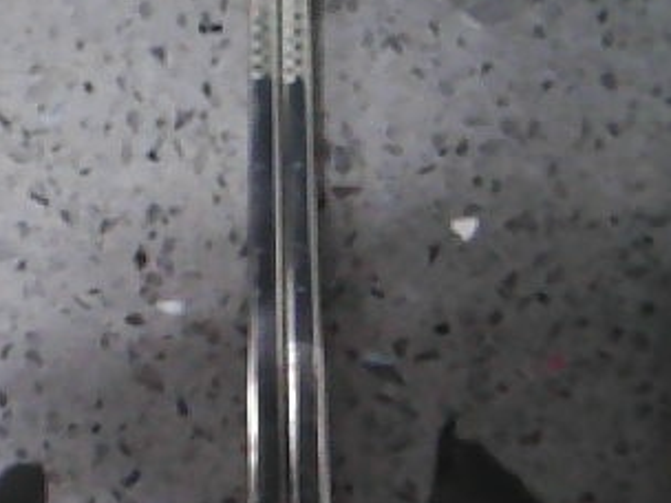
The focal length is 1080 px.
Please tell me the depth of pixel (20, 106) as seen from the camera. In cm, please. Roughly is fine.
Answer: 15
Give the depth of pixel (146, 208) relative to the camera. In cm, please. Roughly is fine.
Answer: 15
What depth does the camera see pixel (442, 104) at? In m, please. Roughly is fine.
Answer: 0.15
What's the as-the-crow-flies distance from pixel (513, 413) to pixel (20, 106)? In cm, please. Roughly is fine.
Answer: 8
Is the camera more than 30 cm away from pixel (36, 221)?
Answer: No.
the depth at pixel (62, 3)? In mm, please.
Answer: 146
